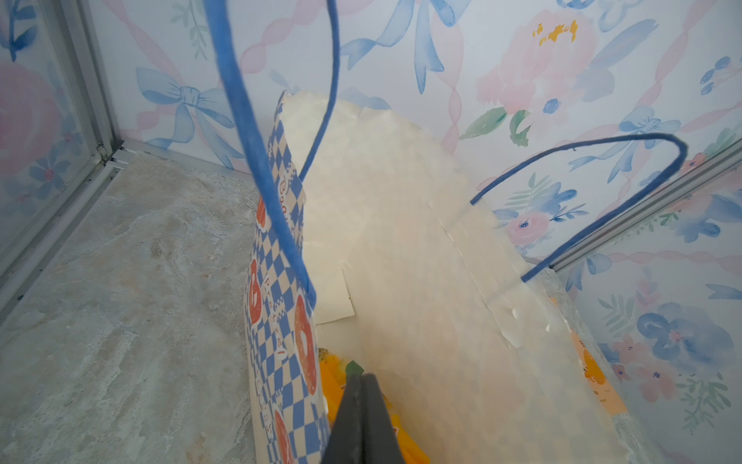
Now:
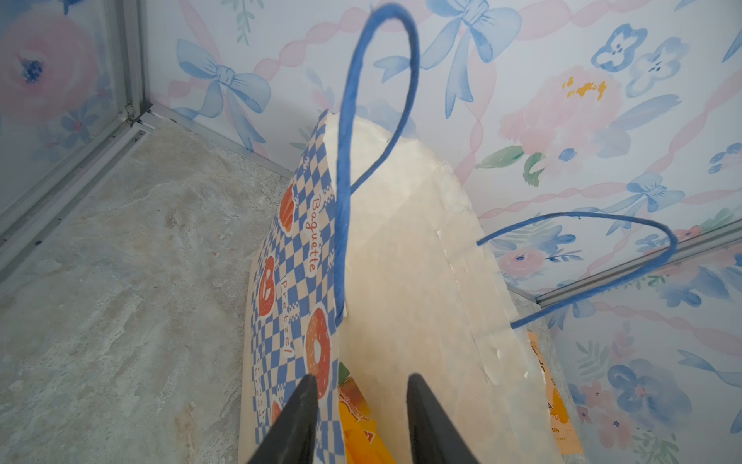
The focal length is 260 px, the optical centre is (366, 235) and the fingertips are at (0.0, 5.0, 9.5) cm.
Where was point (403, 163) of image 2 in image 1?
[380, 139]
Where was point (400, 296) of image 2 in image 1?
[404, 280]
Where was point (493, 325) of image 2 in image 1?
[503, 284]
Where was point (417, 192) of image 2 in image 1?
[400, 168]
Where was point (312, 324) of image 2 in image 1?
[297, 315]
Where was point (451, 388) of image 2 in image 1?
[471, 362]
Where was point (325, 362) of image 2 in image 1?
[311, 352]
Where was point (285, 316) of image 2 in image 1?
[273, 316]
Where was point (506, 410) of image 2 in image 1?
[534, 372]
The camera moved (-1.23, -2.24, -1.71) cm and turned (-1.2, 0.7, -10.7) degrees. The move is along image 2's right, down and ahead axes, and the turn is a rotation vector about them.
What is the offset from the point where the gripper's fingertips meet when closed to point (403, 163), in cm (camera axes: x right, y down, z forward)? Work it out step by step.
In image 1: (380, 139)
Lens distortion: small
Without the rotation = (380, 139) rotated by (1.2, -0.7, 10.7) degrees = (395, 137)
Disparity in y = 137 - 163 = -26 px
Pixels from centre = 137 - 235 = -98 px
Depth = (focal length * move down - pixels from centre * move ahead) / disparity = (260 * (-2.24) - (-98) * (-1.71)) / (-26) = (-582.4 - 167.58) / (-26) = -749.98 / (-26) = 28.8 cm
Right of the camera ≈ 4.1 cm
Down from the camera ≈ -7.5 cm
Offset = (right, down, depth) - fingertips = (4.1, -7.5, 28.8) - (0.0, 5.0, 9.5) = (4.1, -12.5, 19.3) cm
Between the fingers? no
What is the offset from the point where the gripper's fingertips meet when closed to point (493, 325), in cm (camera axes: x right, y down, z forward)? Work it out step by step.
In image 1: (503, 284)
Lens distortion: small, but non-square pixels can throw off triangulation
Estimated depth ≈ 23.3 cm
Right of the camera ≈ 11.4 cm
Down from the camera ≈ 7.6 cm
Offset = (right, down, depth) - fingertips = (11.4, 7.6, 23.3) - (0.0, 5.0, 9.5) = (11.4, 2.6, 13.8) cm
Between the fingers? no
